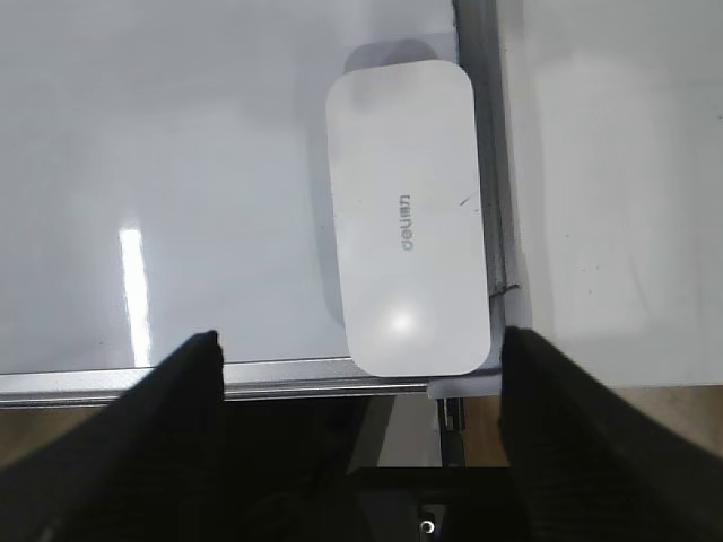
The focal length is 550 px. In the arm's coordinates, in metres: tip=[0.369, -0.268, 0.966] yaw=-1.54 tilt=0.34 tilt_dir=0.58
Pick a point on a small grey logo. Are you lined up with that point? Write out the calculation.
Small grey logo: at (404, 200)
Going straight down, the gripper lands at: (406, 265)
Offset right in the picture ≈ -0.002 m
Offset up in the picture ≈ 0.029 m
Picture right, in the arm's axes = (cos(yaw), sin(yaw)) = (cos(-1.54), sin(-1.54)) = (0.031, -1.000)
Picture up, in the arm's axes = (-sin(yaw), cos(yaw)) = (1.000, 0.031)
Move = offset right × picture right + offset up × picture up = -0.002 × (0.031, -1.000) + 0.029 × (1.000, 0.031) = (0.029, 0.003) m
New position = tip + move = (0.369, -0.268) + (0.029, 0.003) = (0.398, -0.265) m
Distance to move = √(0.029² + 0.003²) = 0.029 m
Lined up (within 0.02 m)? 0.029 ≥ 0.02, so no
